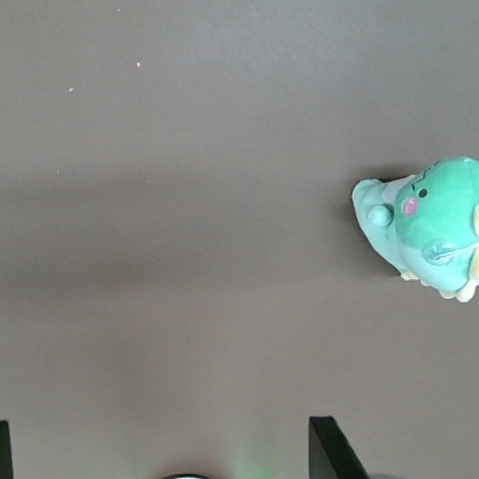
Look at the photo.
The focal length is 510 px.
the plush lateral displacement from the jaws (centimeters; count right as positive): +23
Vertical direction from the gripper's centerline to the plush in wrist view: up
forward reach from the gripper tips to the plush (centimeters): 28
